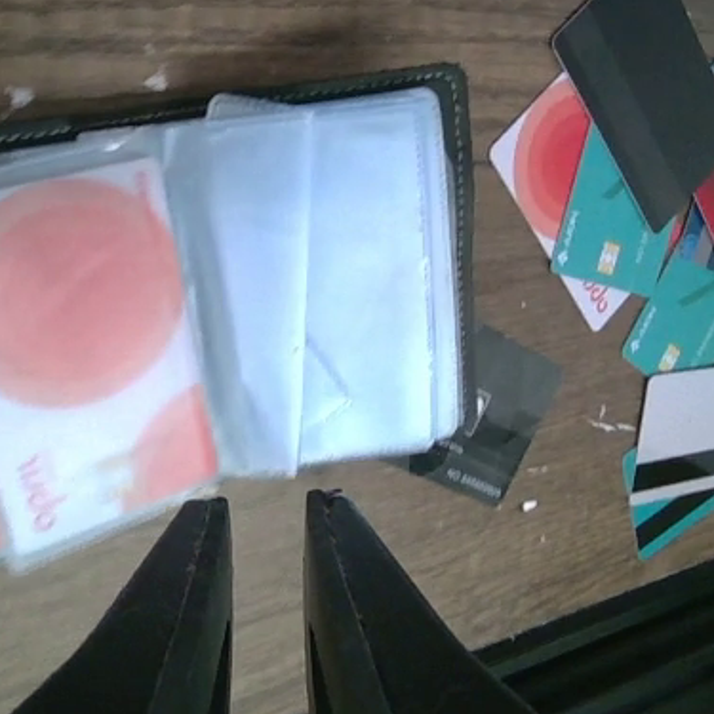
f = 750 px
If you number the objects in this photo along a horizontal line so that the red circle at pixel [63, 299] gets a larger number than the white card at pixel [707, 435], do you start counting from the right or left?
right
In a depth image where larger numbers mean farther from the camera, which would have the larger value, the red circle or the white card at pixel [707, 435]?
the white card
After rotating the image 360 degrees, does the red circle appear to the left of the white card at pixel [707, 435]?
yes
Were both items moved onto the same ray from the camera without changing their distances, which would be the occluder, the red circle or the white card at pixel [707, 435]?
the red circle
